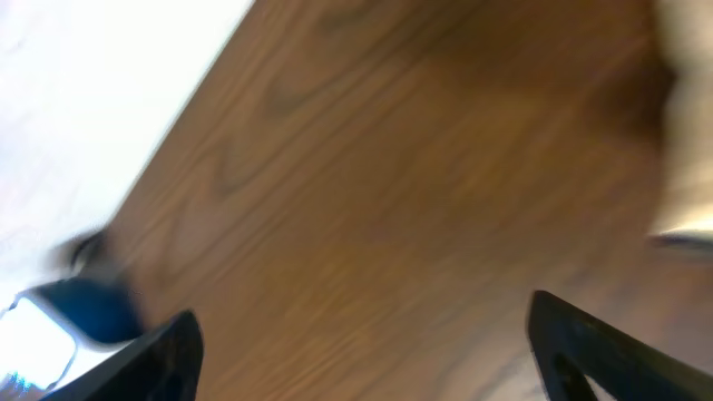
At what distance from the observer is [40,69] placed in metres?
0.244

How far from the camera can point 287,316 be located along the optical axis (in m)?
0.297

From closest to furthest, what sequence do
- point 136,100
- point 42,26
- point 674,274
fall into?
point 674,274 → point 42,26 → point 136,100

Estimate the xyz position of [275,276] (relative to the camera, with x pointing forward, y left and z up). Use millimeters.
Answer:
(301, 64, -65)

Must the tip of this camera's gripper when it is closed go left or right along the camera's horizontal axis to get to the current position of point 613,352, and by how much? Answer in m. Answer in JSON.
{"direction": "right", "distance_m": 0.047}

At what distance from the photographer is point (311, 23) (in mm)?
273

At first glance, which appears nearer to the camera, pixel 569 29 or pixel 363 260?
pixel 569 29

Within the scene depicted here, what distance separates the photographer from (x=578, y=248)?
0.197 m

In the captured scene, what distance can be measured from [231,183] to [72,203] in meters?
0.182

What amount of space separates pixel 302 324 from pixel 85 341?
9.16 inches

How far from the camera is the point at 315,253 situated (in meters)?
0.280

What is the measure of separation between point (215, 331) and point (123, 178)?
7.36 inches

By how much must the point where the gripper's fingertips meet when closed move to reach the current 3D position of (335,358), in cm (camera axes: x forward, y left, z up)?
(18.2, 1.3, -8.7)

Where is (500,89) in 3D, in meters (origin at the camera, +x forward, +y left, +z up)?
(0.212, -0.087, 0.064)

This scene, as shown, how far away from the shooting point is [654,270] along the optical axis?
0.182m

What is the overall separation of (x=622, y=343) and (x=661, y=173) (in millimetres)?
161

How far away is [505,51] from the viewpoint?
0.210 meters

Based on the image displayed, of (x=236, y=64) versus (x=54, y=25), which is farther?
(x=236, y=64)

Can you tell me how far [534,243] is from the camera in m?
0.208

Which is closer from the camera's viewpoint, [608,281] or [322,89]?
[608,281]

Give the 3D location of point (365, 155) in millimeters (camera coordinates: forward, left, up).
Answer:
(256, -9, 31)

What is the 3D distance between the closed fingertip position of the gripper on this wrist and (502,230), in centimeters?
15.1

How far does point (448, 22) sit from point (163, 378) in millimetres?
233

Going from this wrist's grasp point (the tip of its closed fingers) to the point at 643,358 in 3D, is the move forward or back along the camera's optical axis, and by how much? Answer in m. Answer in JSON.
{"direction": "back", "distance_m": 0.034}

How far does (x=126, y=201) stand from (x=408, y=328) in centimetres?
33.9

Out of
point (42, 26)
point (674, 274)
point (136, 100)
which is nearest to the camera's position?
point (674, 274)

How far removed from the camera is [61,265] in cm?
43.4
